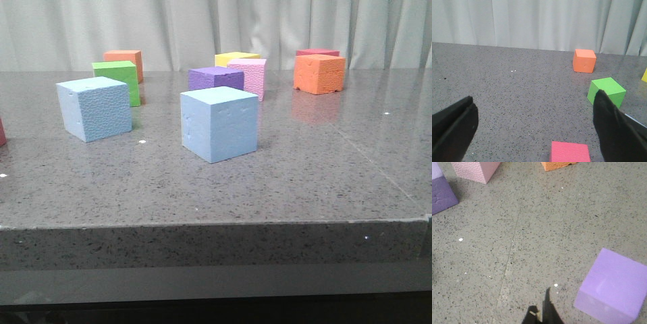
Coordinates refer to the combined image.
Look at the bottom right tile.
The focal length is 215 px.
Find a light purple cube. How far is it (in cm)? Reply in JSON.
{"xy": [614, 287], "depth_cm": 21.9}
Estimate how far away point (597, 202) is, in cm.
35.3
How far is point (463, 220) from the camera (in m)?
0.347
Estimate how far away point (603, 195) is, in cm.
35.9
